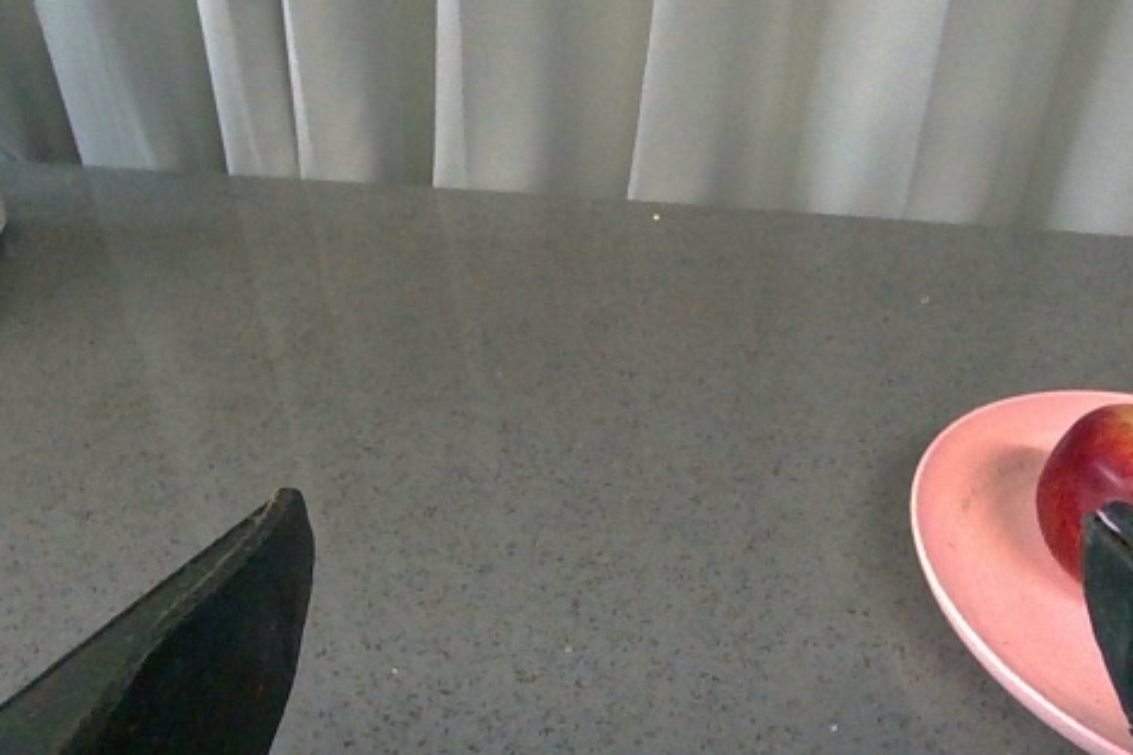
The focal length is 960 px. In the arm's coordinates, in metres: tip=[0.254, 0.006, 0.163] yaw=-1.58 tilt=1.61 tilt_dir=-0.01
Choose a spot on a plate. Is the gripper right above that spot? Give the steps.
Plate: pixel (1011, 602)
Going straight down, the gripper lands: below the picture
Error right in the picture: about 0.169 m
Error up in the picture: about 0.220 m
Picture right, in the arm's axes = (cos(yaw), sin(yaw)) = (cos(-1.58), sin(-1.58)) = (-0.009, -1.000)
Picture up, in the arm's axes = (-sin(yaw), cos(yaw)) = (1.000, -0.009)
Move = error right * picture right + error up * picture up = 0.169 * (-0.009, -1.000) + 0.220 * (1.000, -0.009) = (0.218, -0.171) m
New position = tip + move = (0.254, 0.006) + (0.218, -0.171) = (0.472, -0.165) m
Distance to move = sqrt(0.218^2 + (-0.171)^2) = 0.277 m
Lined up (within 0.02 m)? 0.277 >= 0.02, so no
